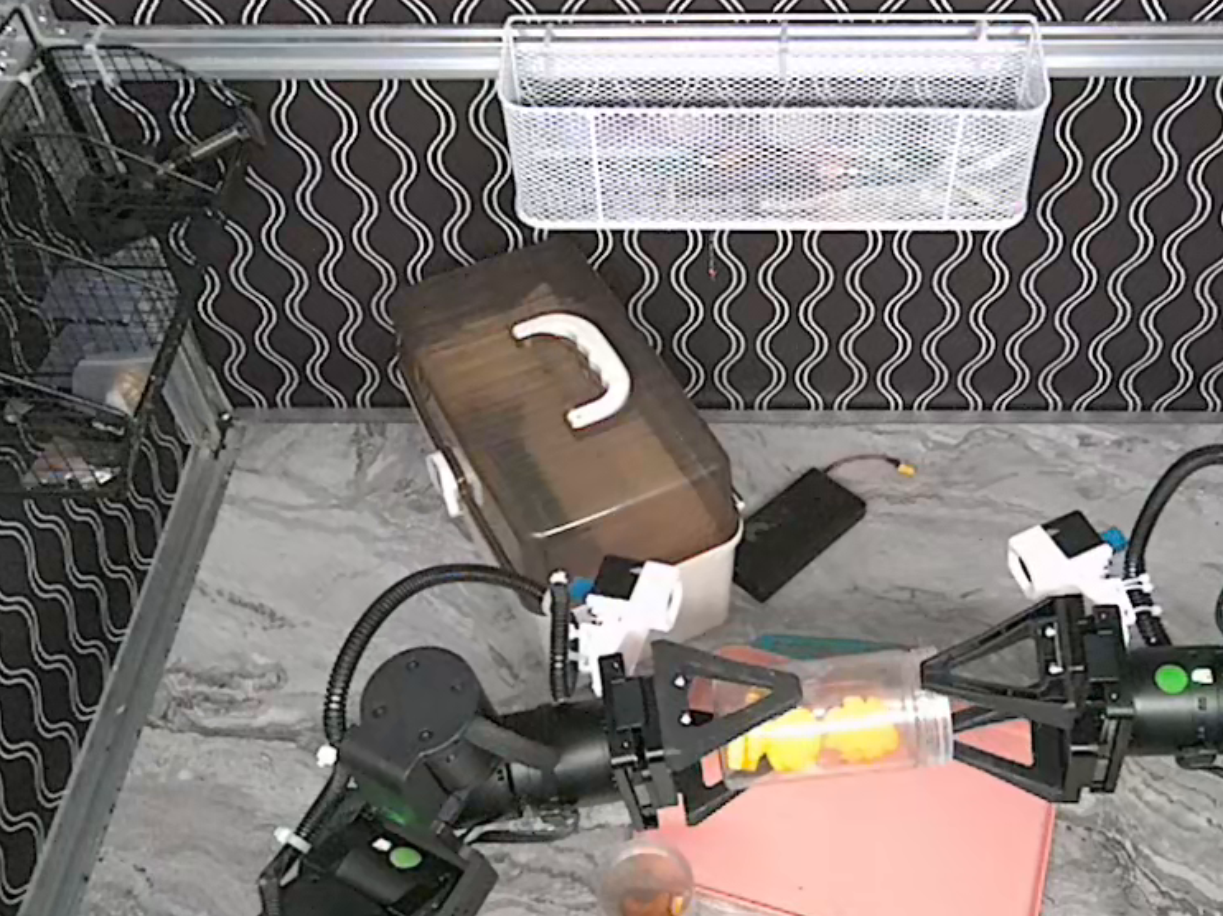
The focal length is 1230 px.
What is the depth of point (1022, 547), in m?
0.694
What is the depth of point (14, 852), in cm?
94.5
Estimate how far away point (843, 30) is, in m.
0.964
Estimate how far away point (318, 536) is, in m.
1.140
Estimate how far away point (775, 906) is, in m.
0.909
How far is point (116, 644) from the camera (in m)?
1.110
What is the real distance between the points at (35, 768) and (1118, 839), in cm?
85.4
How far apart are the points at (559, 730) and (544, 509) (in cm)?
38.9
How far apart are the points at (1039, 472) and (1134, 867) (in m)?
0.408
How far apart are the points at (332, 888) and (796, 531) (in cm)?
61.0
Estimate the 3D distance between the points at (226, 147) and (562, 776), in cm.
58.5
